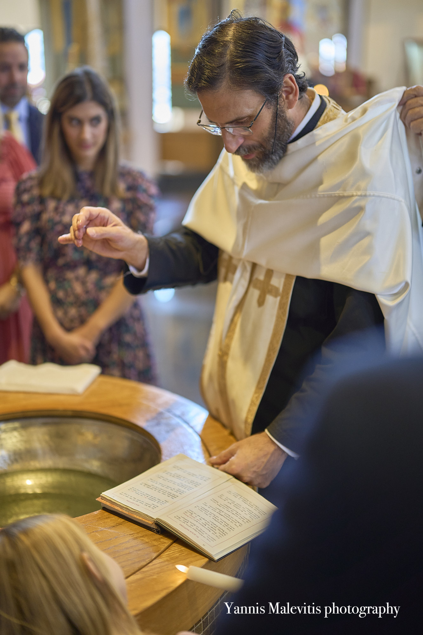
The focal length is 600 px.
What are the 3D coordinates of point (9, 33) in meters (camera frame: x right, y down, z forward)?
(-1.05, -1.47, 3.08)

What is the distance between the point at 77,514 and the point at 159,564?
474 mm

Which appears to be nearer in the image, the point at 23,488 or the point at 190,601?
the point at 190,601

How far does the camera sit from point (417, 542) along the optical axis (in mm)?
969

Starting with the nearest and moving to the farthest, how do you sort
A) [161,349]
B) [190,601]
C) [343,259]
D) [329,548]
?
[329,548] < [190,601] < [343,259] < [161,349]

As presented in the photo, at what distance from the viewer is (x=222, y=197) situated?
2.00m

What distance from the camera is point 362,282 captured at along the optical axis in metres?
1.52

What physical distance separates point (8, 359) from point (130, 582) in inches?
85.4

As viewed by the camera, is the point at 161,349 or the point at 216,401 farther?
the point at 161,349

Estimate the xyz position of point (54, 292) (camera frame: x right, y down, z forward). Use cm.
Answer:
(-71, -11, 267)

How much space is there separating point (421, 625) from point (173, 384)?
3.49 m

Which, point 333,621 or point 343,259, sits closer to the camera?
point 333,621

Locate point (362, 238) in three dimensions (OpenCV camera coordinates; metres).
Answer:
(0.39, -0.20, 1.54)

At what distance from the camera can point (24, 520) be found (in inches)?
39.9

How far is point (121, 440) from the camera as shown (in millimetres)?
1938

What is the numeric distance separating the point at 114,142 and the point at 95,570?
80.0 inches

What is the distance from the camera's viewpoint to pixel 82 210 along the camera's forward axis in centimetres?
173

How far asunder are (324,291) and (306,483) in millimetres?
778

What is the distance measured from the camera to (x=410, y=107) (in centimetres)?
160

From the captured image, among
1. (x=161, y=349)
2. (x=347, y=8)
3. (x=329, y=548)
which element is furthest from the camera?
(x=347, y=8)

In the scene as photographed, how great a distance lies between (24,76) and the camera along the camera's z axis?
128 inches

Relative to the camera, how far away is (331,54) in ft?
39.1

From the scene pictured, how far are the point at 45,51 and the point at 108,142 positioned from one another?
5860mm
